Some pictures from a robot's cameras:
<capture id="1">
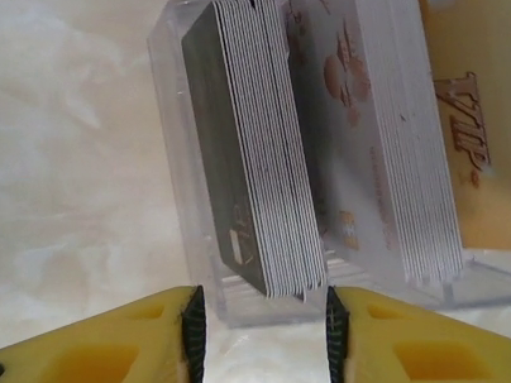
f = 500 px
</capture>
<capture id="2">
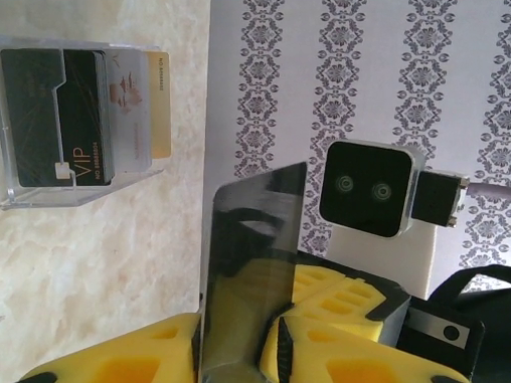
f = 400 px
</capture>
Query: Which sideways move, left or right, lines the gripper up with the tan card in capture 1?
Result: right
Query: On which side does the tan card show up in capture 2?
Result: left
